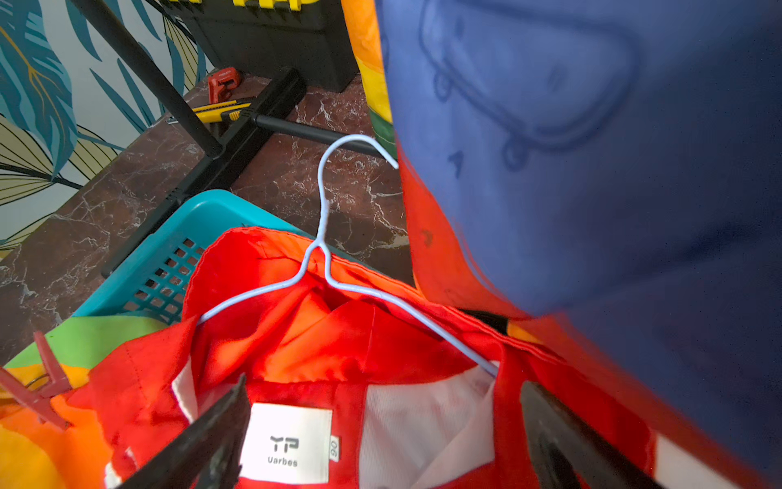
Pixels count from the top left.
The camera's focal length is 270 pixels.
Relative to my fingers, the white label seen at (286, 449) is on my left.
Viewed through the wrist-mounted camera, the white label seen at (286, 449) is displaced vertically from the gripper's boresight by 6 centimeters down.
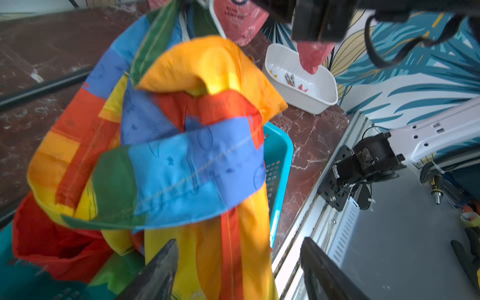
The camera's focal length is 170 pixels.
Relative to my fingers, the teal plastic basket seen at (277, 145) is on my right.
